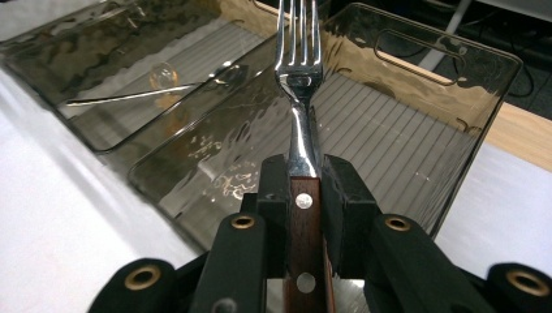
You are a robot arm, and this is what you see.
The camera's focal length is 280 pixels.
What distance is the spot at pixel 379,253 from the camera at, in cm? Answer in JSON. -> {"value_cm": 6.4}
What distance is the spot at pixel 210,157 from the camera at, in cm? Answer in JSON. -> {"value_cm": 22.2}
What distance is the spot at pixel 225,151 from the camera at, in cm? Answer in JSON. -> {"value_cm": 23.6}
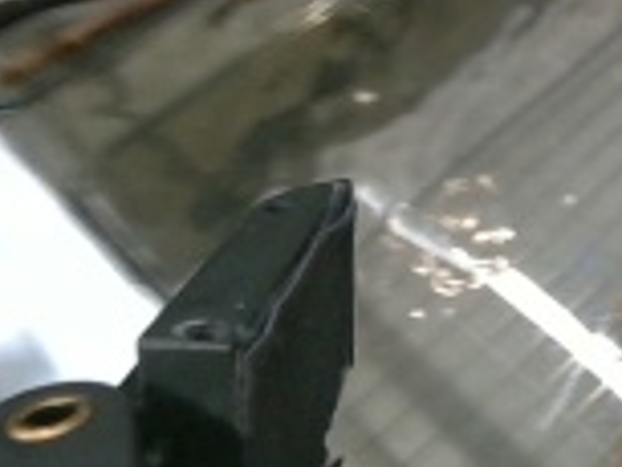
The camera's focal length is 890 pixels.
What distance is the spot at pixel 123,75 from the camera at, in cm? Answer in JSON. -> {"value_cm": 21.1}
What distance is the spot at pixel 270,111 from the camera at, in cm? Answer in JSON. -> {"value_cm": 20.6}
What distance is the spot at pixel 2,351 from the camera at, in cm? Answer in JSON. -> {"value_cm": 26.8}
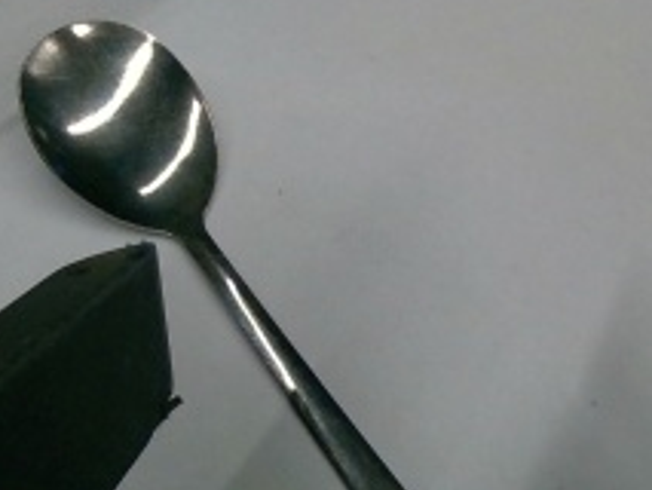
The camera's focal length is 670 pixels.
What distance is the metal spoon located at 127,133 from the camera at, in cm? Answer in JSON. -> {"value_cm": 14.9}
What distance is the spot at pixel 448,271 from the camera at, in cm? Answer in JSON. -> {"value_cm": 14.4}
What distance is the spot at pixel 35,16 from the camera at, in cm? Answer in JSON. -> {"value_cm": 18.8}
